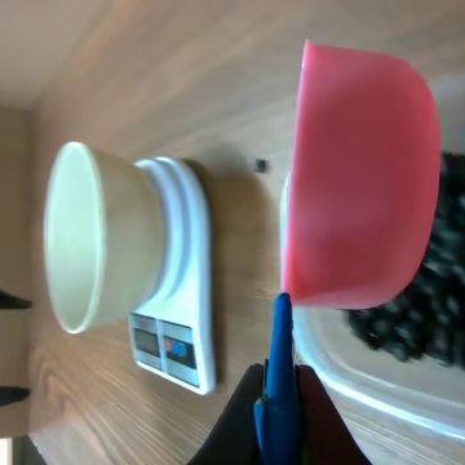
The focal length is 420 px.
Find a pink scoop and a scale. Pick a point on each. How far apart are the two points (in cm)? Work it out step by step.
Pink scoop: at (366, 156), depth ≈ 10.6 cm
Scale: at (171, 322), depth ≈ 39.6 cm
Difference across the image ≈ 16.4 cm
Depth difference = 39.6 - 10.6 = 29.0 cm
Straight-line distance = √(difference across the image² + depth difference²) = √(16.4² + 29.0²) = 33.3 cm
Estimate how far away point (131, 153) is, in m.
0.527
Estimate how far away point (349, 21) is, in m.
0.263
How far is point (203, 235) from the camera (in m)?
0.367
